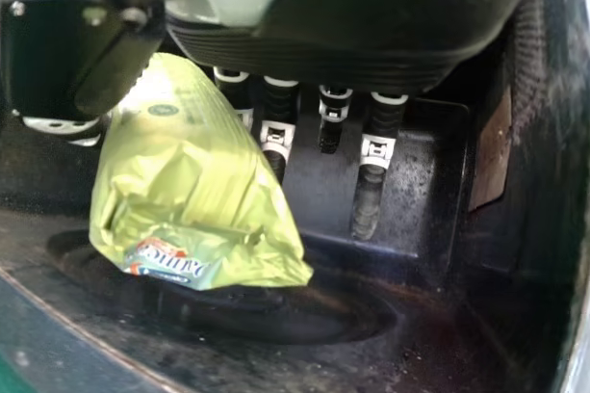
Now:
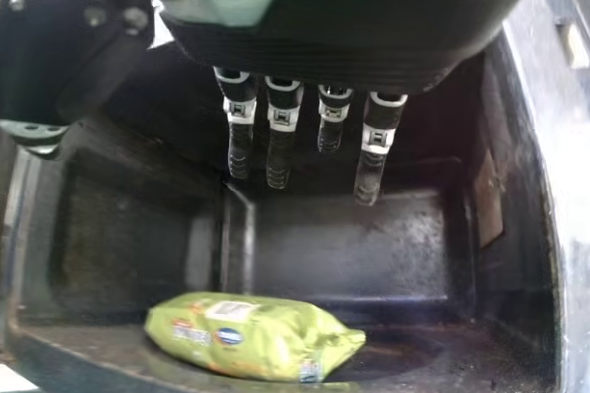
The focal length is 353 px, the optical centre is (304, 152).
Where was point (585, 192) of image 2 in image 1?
out of view
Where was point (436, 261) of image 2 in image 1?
[415, 213]
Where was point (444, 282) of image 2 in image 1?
[417, 238]
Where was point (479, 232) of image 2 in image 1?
[471, 192]
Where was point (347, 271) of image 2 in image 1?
[316, 202]
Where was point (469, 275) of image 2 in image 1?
[448, 239]
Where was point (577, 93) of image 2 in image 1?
out of view
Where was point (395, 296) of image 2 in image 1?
[361, 241]
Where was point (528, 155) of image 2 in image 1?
[575, 83]
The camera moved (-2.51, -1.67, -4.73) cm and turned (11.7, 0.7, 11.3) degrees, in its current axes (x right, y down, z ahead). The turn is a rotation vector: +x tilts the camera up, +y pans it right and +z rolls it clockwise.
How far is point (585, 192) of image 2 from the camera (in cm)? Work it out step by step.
Same point in image 1: out of view, so can't triangulate
Depth ≈ 9.9 cm
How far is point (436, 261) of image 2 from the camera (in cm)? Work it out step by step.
Same point in image 1: (415, 213)
Lens distortion: too large to triangulate
Depth ≈ 35.6 cm
